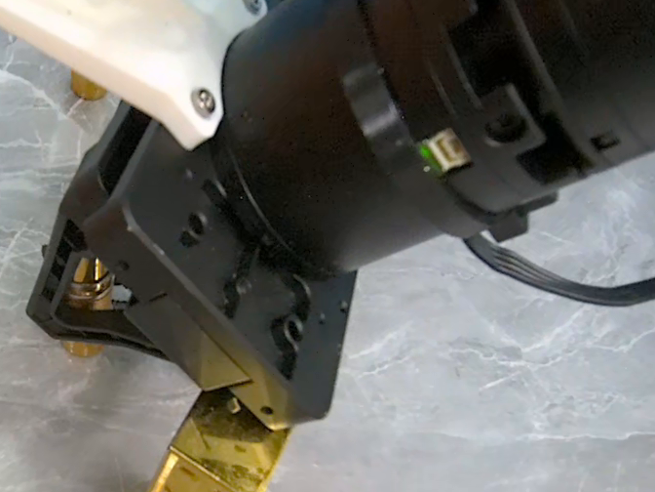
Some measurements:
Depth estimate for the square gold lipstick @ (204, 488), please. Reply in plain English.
Looks like 14.8 cm.
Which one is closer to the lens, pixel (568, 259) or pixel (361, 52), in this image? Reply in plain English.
Pixel (361, 52), it seems.
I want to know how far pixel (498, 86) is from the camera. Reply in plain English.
It's about 12.4 cm away.
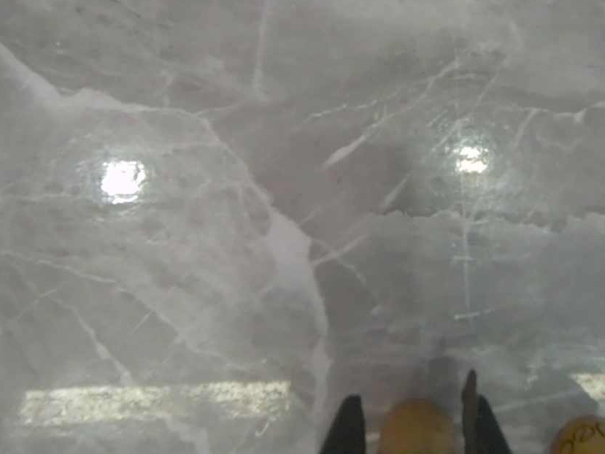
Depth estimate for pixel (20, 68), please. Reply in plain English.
Looks like 13.8 cm.
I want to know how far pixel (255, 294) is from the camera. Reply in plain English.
It's about 12.8 cm away.
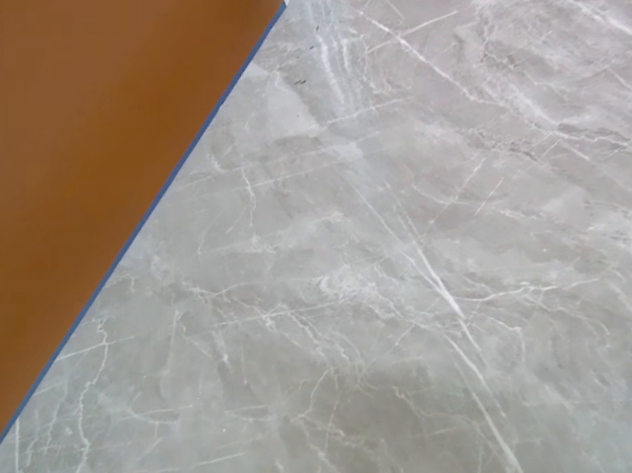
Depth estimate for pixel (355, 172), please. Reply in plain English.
Looks like 26.7 cm.
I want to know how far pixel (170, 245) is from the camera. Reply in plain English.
It's about 28.0 cm away.
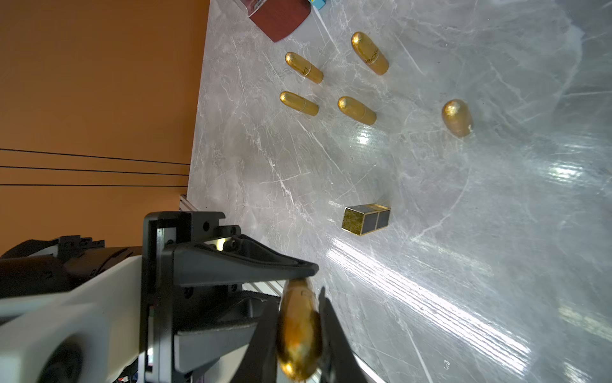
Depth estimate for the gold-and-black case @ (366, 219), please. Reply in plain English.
Looks like 21.8 cm.
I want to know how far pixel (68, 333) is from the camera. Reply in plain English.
It's about 7.6 cm away.
